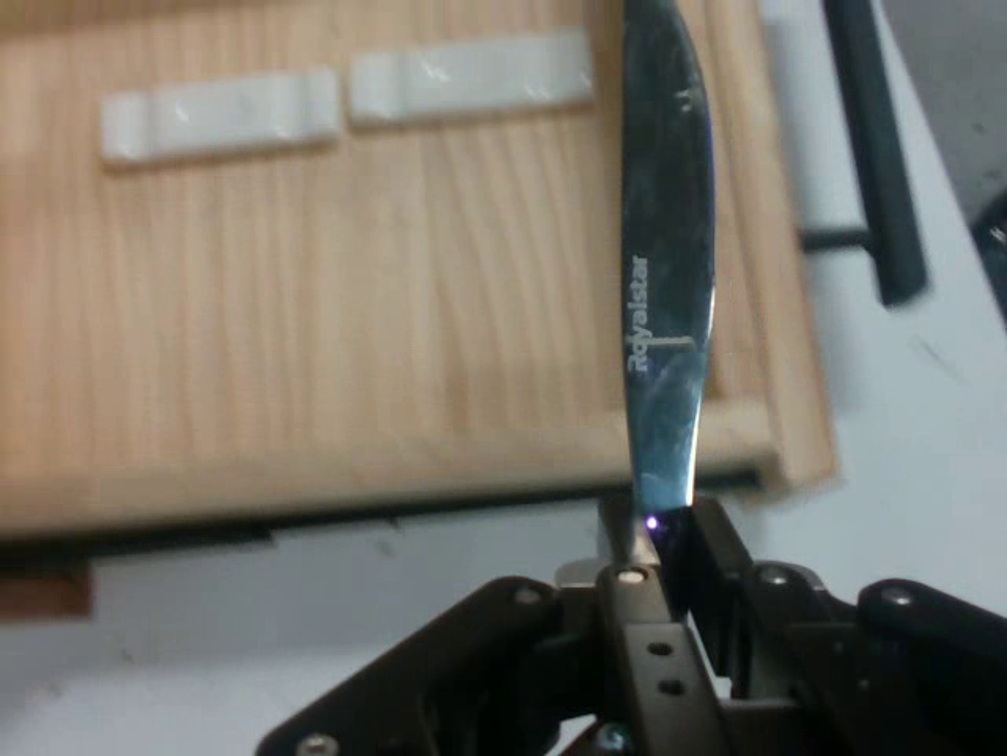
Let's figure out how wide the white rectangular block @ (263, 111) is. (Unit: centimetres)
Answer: 3.4 cm.
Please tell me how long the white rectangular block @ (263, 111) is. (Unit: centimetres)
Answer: 11.3 cm.
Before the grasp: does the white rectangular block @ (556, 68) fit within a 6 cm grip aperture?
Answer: Yes.
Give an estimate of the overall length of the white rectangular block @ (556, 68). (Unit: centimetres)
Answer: 11.0 cm.
